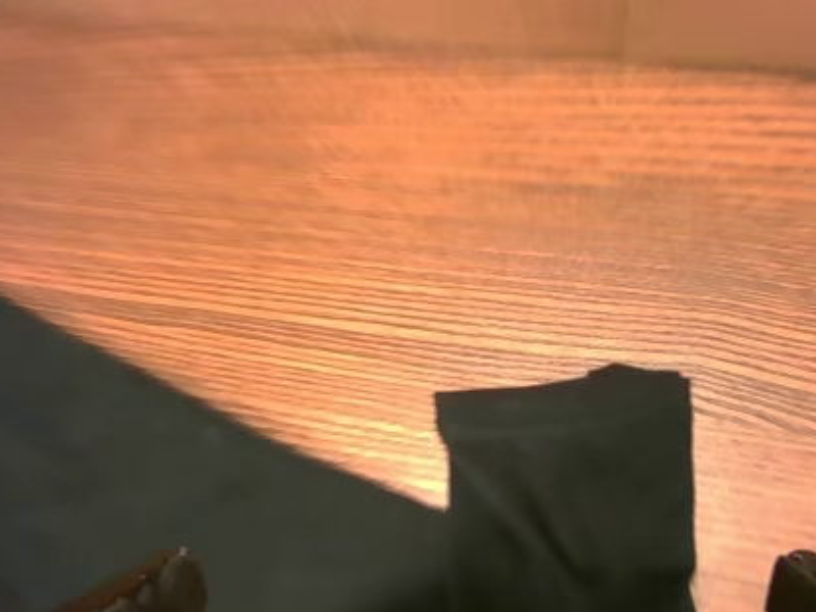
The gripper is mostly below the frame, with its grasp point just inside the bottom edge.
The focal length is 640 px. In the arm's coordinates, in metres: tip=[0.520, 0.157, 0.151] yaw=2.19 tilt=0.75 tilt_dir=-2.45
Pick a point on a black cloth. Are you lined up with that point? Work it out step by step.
Black cloth: pixel (51, 469)
Where the gripper would land, going straight down: (515, 570)
Gap right in the image ≈ -0.202 m
Gap up in the image ≈ 0.039 m
Image right, in the arm's axes = (cos(yaw), sin(yaw)) = (cos(2.19), sin(2.19)) = (-0.580, 0.814)
Image up, in the arm's axes = (-sin(yaw), cos(yaw)) = (-0.814, -0.580)
Move = gap right · image right + gap up · image up = -0.202 · (-0.580, 0.814) + 0.039 · (-0.814, -0.580) = (0.085, -0.187) m
New position = tip + move = (0.520, 0.157) + (0.085, -0.187) = (0.605, -0.030) m
Distance to move = √(0.085² + (-0.187)²) = 0.205 m
Lined up (within 0.02 m)? 0.205 ≥ 0.02, so no
